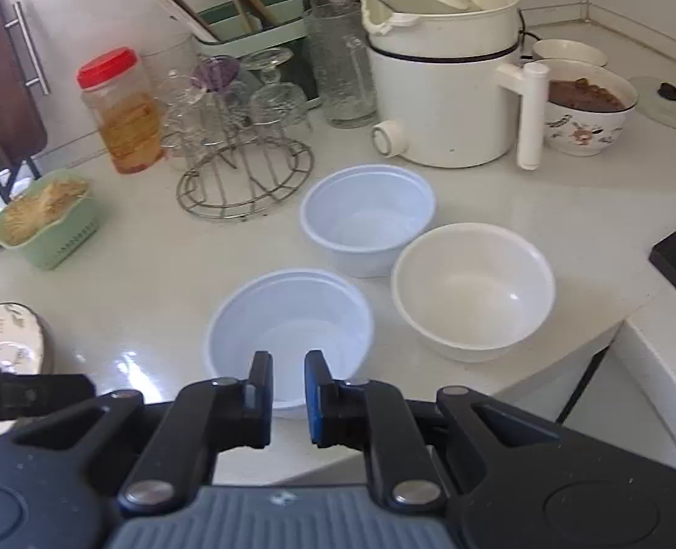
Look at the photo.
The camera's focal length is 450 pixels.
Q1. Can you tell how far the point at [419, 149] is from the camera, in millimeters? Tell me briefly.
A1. Measured from the camera, the point at [419, 149] is 475 millimeters away.

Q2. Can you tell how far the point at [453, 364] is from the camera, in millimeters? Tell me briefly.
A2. Measured from the camera, the point at [453, 364] is 323 millimeters away.

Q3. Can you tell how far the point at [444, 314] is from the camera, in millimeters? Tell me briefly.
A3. Measured from the camera, the point at [444, 314] is 352 millimeters away.

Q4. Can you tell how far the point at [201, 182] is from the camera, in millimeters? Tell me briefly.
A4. Measured from the camera, the point at [201, 182] is 539 millimeters away.

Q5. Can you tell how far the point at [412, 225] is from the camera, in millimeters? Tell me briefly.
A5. Measured from the camera, the point at [412, 225] is 426 millimeters away.

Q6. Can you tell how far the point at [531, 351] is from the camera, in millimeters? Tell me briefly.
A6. Measured from the camera, the point at [531, 351] is 318 millimeters away.

